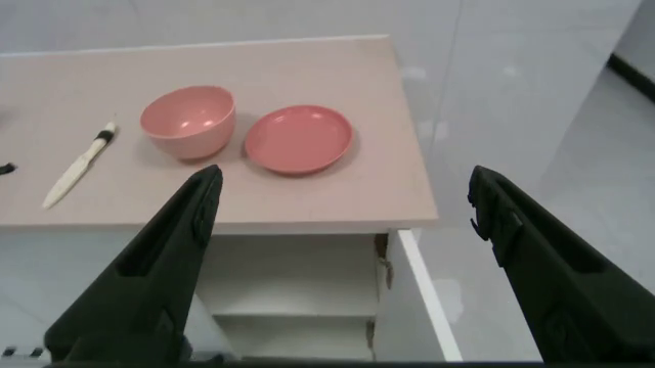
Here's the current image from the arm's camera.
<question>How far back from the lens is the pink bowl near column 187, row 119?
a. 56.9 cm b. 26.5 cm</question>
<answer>a.</answer>
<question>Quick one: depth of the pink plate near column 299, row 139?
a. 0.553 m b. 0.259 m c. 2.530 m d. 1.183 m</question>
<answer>a.</answer>
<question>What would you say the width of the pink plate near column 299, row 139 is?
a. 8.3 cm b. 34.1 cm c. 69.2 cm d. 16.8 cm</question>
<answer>d.</answer>
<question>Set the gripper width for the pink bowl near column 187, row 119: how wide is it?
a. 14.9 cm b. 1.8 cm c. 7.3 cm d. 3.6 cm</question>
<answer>a.</answer>
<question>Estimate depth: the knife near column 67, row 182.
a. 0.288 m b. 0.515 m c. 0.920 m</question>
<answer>b.</answer>
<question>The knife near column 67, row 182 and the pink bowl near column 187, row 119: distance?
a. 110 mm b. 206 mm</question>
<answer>b.</answer>
